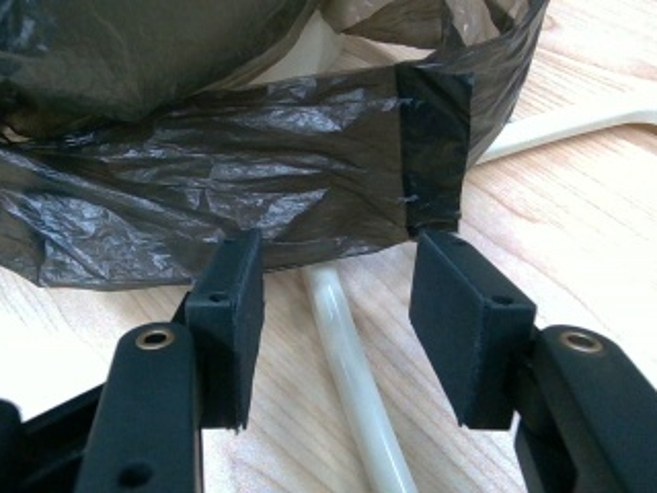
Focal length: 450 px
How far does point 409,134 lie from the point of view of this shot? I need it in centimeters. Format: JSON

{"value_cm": 10.7}

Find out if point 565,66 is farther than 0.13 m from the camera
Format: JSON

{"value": true}

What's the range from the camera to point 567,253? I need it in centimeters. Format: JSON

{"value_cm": 16.0}

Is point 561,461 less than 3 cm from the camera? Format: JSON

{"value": false}

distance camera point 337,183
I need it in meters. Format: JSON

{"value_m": 0.115}

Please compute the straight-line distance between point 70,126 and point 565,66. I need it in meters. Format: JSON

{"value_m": 0.196}

